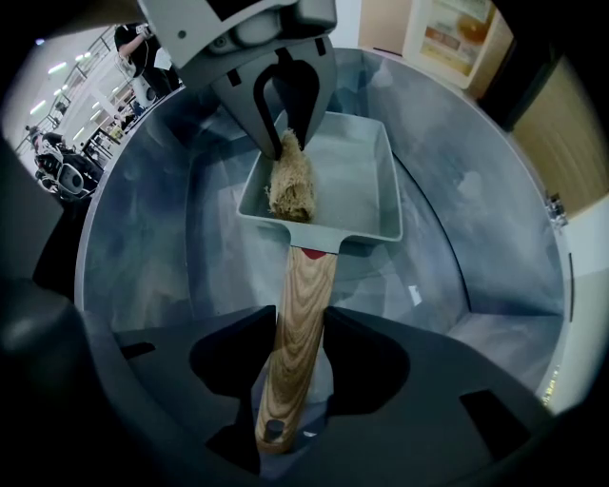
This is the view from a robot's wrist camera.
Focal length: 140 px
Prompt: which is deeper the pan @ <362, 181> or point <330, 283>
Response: pan @ <362, 181>

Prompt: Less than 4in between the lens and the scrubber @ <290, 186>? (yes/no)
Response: no

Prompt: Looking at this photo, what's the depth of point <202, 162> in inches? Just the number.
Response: 8.2

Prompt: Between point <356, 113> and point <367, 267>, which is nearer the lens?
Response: point <367, 267>

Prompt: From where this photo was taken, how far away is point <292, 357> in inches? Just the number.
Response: 3.2

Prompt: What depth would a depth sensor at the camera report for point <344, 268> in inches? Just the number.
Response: 5.7

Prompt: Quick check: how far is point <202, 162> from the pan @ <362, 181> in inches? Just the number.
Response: 10.6

